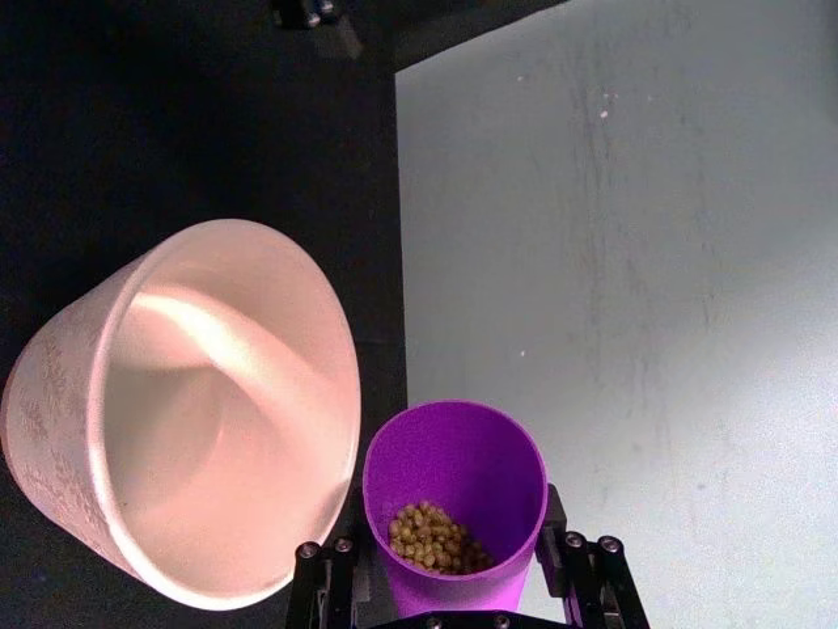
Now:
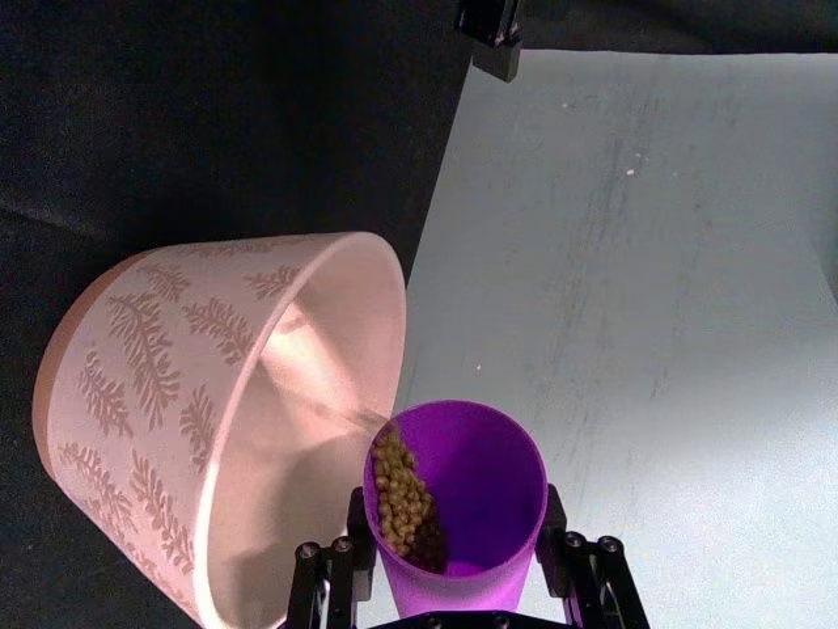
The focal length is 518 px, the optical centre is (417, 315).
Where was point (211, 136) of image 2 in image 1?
[112, 195]
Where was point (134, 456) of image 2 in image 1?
[53, 453]
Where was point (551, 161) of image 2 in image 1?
[525, 134]
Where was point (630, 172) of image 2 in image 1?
[604, 114]
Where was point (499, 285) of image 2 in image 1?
[516, 267]
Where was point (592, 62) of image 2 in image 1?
[531, 29]
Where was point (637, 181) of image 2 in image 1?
[613, 120]
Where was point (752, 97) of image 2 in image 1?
out of view
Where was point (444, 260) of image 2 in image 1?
[457, 263]
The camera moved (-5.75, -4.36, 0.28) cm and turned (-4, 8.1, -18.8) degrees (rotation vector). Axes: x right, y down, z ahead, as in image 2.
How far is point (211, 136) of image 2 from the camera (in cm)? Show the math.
Match in image 1: (112, 195)
Lens distortion: small
Corrected for the turn = (112, 195) rotated by (4, -8.1, 18.8) degrees = (66, 26)
Shift in x = 66 - 211 = -145 px
Pixels from centre = 66 - 417 = -351 px
Depth = (focal length · move right - pixels from centre · move ahead) / shift = (518 · (-5.75) - (-351) · 0.28) / (-145) = (-2978.5 - (-98.28)) / (-145) = -2880.22 / (-145) = 19.9 cm
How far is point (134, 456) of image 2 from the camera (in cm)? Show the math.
Match in image 1: (53, 453)
Lens distortion: small
Corrected for the turn = (53, 453) rotated by (4, -8.1, 18.8) degrees = (-88, 279)
Shift in x = -88 - 134 = -222 px
Pixels from centre = -88 - 417 = -505 px
Depth = (focal length · move right - pixels from centre · move ahead) / shift = (518 · (-5.75) - (-505) · 0.28) / (-222) = (-2978.5 - (-141.4)) / (-222) = -2837.1 / (-222) = 12.8 cm
